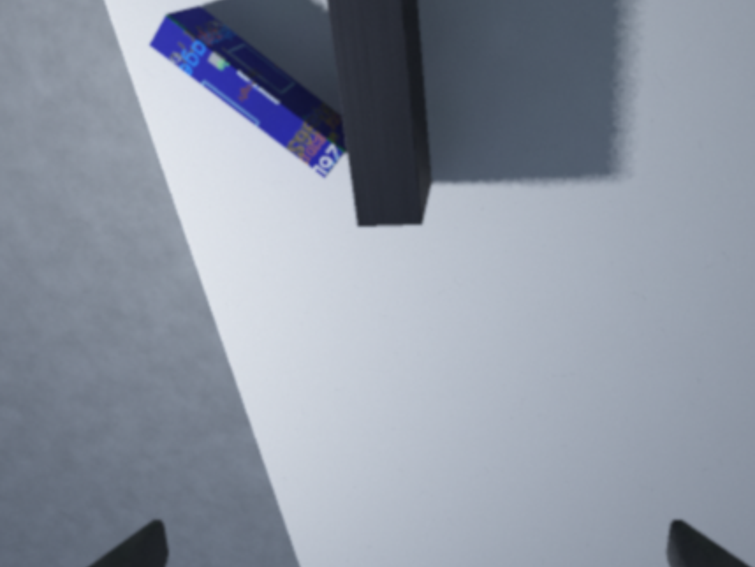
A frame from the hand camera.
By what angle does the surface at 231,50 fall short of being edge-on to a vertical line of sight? Approx. 0°.
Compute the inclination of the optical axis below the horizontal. Approx. 59°.
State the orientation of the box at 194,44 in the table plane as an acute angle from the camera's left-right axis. Approx. 37°.
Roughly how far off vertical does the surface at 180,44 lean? Approx. 90°.
